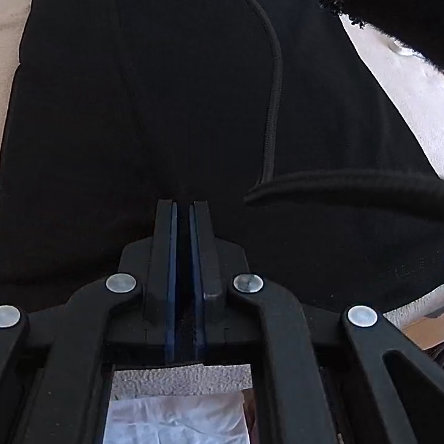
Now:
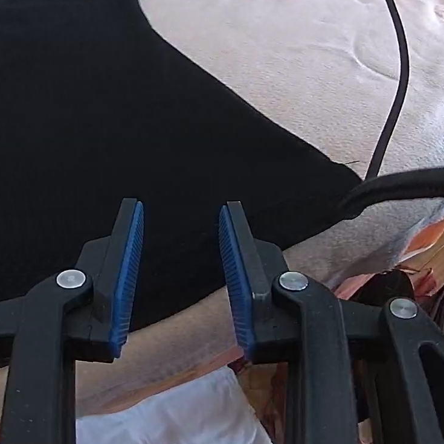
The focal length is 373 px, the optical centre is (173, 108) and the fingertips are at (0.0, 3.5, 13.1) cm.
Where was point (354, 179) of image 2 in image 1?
out of view
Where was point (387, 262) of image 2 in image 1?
[440, 313]
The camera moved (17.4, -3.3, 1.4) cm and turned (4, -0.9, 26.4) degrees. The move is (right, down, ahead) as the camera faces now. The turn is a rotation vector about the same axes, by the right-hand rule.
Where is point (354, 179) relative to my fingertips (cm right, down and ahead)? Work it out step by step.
In image 1: out of view, so can't triangulate
Depth ≈ 17.5 cm
Right of the camera ≈ 9.4 cm
Down from the camera ≈ 3.7 cm
Offset = (right, down, depth) - fingertips = (9.4, 3.7, 17.5) - (0.0, 3.5, 13.1) = (9.4, 0.2, 4.4) cm
Would closing now pinch that exact spot? no
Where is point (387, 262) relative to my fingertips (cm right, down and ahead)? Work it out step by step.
In image 1: (440, 313)
Lens distortion: too large to triangulate
Depth ≈ 18.8 cm
Right of the camera ≈ 13.2 cm
Down from the camera ≈ 9.5 cm
Offset = (right, down, depth) - fingertips = (13.2, 9.5, 18.8) - (0.0, 3.5, 13.1) = (13.2, 6.0, 5.7) cm
Would closing now pinch that exact spot? no
